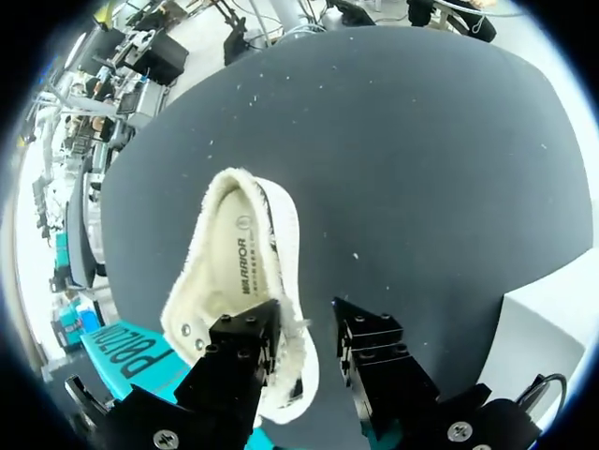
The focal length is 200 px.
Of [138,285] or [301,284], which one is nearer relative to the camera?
[301,284]

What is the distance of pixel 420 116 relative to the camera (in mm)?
144

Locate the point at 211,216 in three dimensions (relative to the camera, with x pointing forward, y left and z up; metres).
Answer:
(0.153, 0.078, 0.012)

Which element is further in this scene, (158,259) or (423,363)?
(158,259)

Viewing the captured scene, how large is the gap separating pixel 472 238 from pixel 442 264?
0.135ft

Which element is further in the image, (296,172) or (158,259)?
(158,259)

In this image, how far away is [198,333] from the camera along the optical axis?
122 mm

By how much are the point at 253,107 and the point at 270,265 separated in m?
0.177

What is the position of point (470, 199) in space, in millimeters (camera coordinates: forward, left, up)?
(136, -154, 29)

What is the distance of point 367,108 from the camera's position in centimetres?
15.7

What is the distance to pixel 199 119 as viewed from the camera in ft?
0.680

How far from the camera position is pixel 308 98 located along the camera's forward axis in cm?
17.0

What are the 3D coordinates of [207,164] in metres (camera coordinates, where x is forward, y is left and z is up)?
(0.203, 0.114, 0.077)

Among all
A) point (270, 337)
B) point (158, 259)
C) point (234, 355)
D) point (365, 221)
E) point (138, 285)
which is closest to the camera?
point (234, 355)

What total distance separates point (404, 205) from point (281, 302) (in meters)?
0.125

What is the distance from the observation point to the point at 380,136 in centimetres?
15.6

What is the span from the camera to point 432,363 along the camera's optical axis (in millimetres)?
147

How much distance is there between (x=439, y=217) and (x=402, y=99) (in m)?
0.120

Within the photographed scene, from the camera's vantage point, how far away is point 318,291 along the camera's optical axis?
0.578 ft

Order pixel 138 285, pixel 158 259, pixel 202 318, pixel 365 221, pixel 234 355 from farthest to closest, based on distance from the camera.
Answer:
pixel 138 285 → pixel 158 259 → pixel 365 221 → pixel 202 318 → pixel 234 355

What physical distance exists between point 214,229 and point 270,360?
0.118 m

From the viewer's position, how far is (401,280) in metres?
0.157

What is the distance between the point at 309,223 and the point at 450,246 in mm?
133
